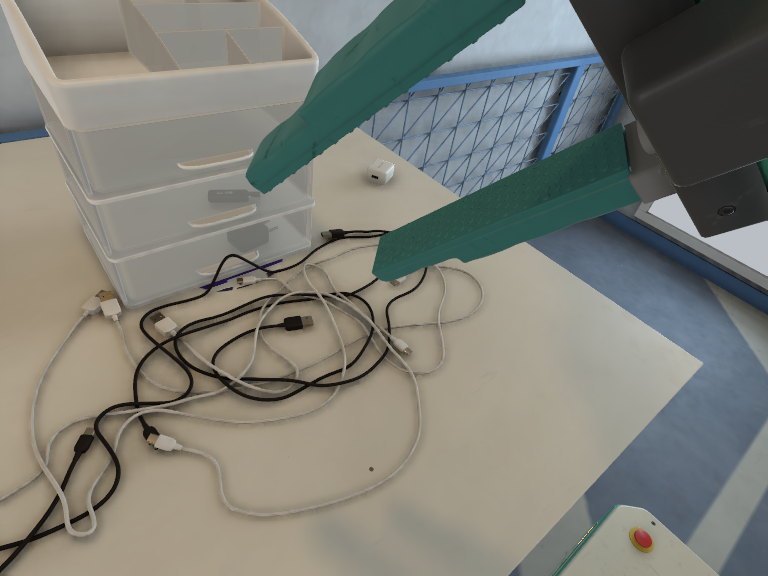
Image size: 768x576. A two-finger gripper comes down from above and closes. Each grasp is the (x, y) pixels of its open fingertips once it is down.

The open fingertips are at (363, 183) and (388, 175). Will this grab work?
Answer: No

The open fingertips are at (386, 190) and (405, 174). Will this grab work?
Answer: No

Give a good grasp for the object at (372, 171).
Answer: [[364, 171], [395, 181]]

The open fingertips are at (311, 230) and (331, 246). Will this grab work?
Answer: No

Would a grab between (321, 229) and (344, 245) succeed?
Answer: Yes

